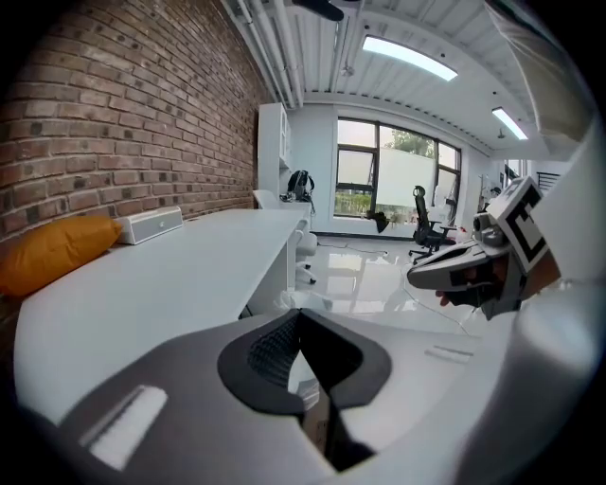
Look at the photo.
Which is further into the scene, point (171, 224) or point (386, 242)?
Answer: Point (386, 242).
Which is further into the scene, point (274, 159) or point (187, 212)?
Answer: Point (274, 159).
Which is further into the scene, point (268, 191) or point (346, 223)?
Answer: Point (346, 223).
